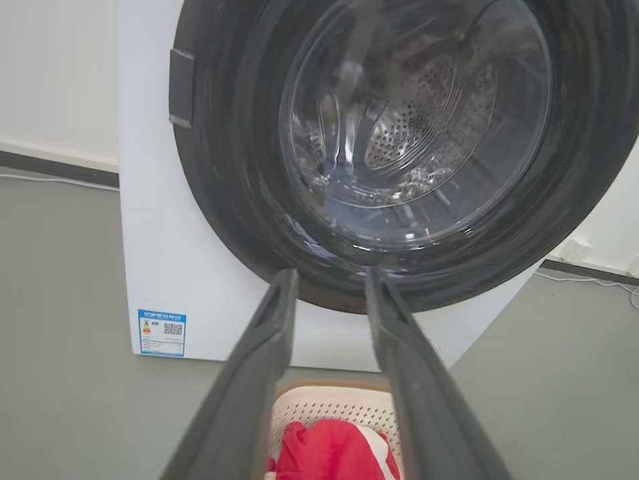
(1) Under 200 mm from the camera, the surface at x=325, y=150? (yes/no)
Solution: no
(2) Could you work out the distance between the surface at x=217, y=156 and the basket @ x=337, y=404? Tell me briefly.
Solution: Just about 358 mm.
(3) Which one's further back, the surface at x=593, y=433 or the basket @ x=337, y=404? Tell me briefly.
Solution: The surface at x=593, y=433.
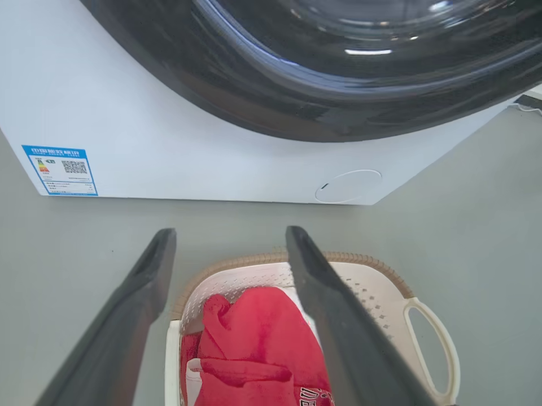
(4) Under 700 mm from the camera, the basket @ x=377, y=294? (yes/no)
Solution: yes
(5) Could you work out the distance between the surface at x=297, y=42 and the surface at x=330, y=210? Tell me briefly.
Solution: Just about 377 mm.
(6) Which one's further back, the surface at x=330, y=210 or the surface at x=297, y=42? Tell me briefly.
Solution: The surface at x=330, y=210.
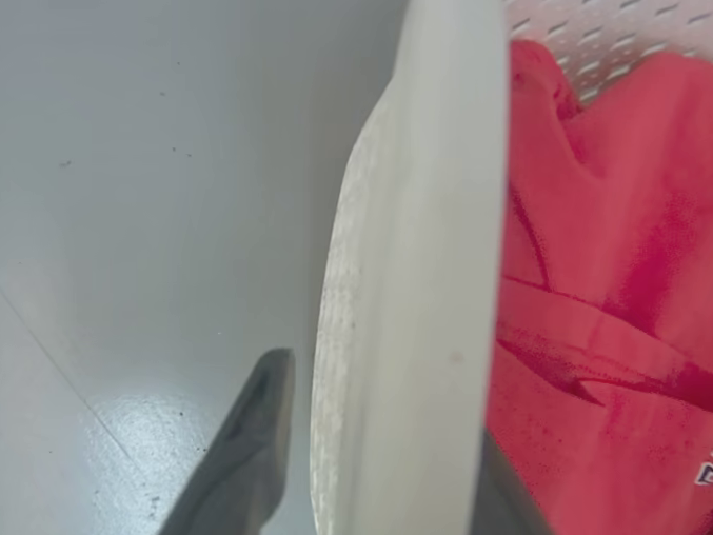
(7) Under 100 mm from the camera, the surface at x=68, y=301? (yes/no)
Solution: no
(8) Could you work out the distance between the surface at x=121, y=99 and the surface at x=68, y=301? Tell me briefly.
Solution: Just about 80 mm.
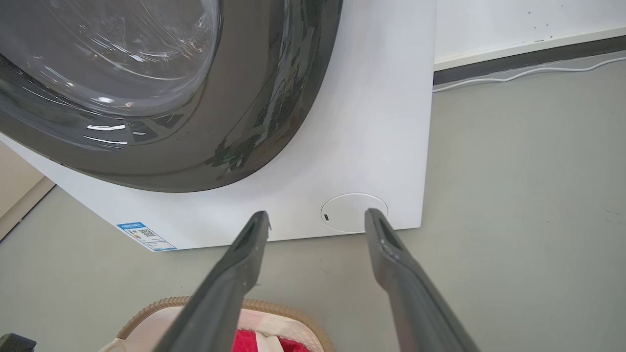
(9) Under 400 mm from the camera, the surface at x=454, y=65? (yes/no)
Solution: no
(10) Could you work out the distance between the surface at x=418, y=177 and the surface at x=372, y=193? Tell me briefly.
Solution: Just about 55 mm.
